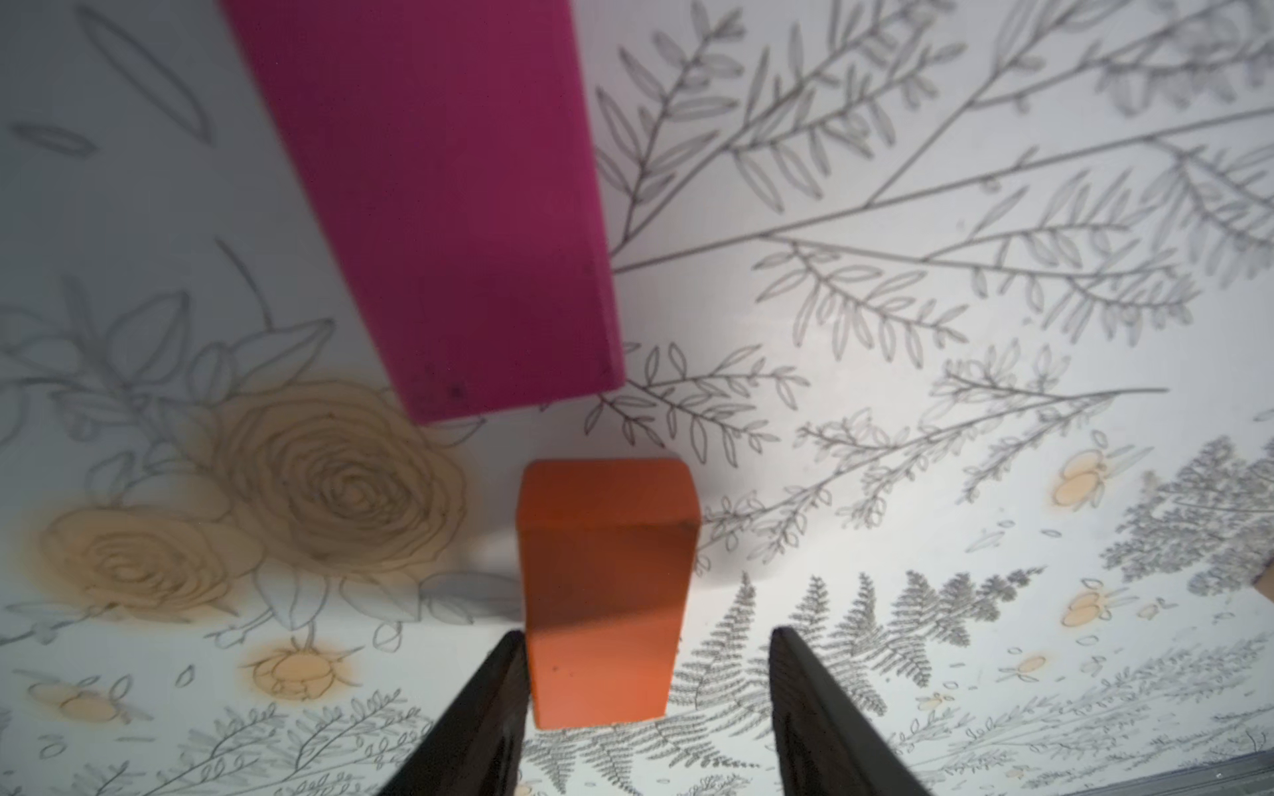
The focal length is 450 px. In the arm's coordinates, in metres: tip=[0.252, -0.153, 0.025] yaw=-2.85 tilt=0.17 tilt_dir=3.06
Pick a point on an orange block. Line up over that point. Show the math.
Orange block: at (608, 592)
Going straight down, the gripper lands at: (644, 647)
Gap right in the image ≈ -0.007 m
Gap up in the image ≈ 0.022 m
Image right, in the arm's axes = (cos(yaw), sin(yaw)) = (cos(-2.85), sin(-2.85)) = (-0.958, -0.287)
Image up, in the arm's axes = (-sin(yaw), cos(yaw)) = (0.287, -0.958)
Move = gap right × image right + gap up × image up = -0.007 × (-0.958, -0.287) + 0.022 × (0.287, -0.958) = (0.013, -0.019) m
New position = tip + move = (0.252, -0.153) + (0.013, -0.019) = (0.265, -0.172) m
Distance to move = √(0.013² + (-0.019)²) = 0.023 m
Lined up already (within 0.02 m)? 0.023 ≥ 0.02, so no
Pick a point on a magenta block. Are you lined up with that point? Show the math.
Magenta block: at (442, 206)
Going straight down, the gripper lands at: (644, 647)
Gap right in the image ≈ -0.022 m
Gap up in the image ≈ 0.084 m
Image right, in the arm's axes = (cos(yaw), sin(yaw)) = (cos(-2.85), sin(-2.85)) = (-0.958, -0.287)
Image up, in the arm's axes = (-sin(yaw), cos(yaw)) = (0.287, -0.958)
Move = gap right × image right + gap up × image up = -0.022 × (-0.958, -0.287) + 0.084 × (0.287, -0.958) = (0.045, -0.074) m
New position = tip + move = (0.252, -0.153) + (0.045, -0.074) = (0.297, -0.227) m
Distance to move = √(0.045² + (-0.074)²) = 0.087 m
Lined up (within 0.02 m)? 0.087 ≥ 0.02, so no
